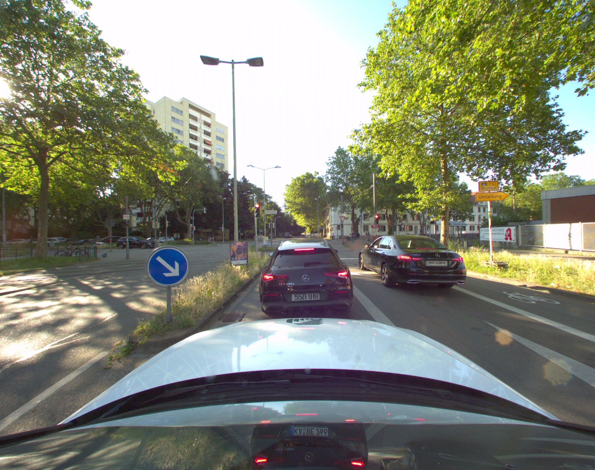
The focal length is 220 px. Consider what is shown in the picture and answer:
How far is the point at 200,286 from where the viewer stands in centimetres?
541

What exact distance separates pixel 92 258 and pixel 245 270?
47.8 feet

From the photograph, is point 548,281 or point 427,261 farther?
point 548,281

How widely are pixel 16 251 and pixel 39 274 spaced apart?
17307 mm

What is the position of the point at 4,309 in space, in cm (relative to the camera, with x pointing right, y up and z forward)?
(-695, -174, 521)

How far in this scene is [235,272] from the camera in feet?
25.0

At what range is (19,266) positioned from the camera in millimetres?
12045

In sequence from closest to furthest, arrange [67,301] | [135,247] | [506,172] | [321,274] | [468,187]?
[321,274], [67,301], [506,172], [135,247], [468,187]

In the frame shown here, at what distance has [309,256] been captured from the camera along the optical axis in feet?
13.1

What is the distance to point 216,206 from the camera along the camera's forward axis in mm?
54337

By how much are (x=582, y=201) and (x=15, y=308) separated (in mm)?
33256

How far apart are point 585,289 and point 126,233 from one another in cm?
8917

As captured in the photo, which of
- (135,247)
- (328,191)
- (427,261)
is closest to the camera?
(427,261)

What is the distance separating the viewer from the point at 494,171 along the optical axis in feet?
49.7

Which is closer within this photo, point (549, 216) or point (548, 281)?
point (548, 281)

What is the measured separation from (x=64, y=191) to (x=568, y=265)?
29456 mm

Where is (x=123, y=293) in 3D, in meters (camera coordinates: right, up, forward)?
(-5.08, -1.69, 6.36)

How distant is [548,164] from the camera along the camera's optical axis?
14119mm

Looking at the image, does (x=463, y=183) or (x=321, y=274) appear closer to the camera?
(x=321, y=274)

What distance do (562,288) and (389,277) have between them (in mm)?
4236

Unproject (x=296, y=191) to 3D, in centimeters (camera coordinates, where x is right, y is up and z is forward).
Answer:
(-156, 1204, 6396)

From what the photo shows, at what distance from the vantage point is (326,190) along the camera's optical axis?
4930cm

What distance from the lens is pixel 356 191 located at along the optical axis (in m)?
41.6
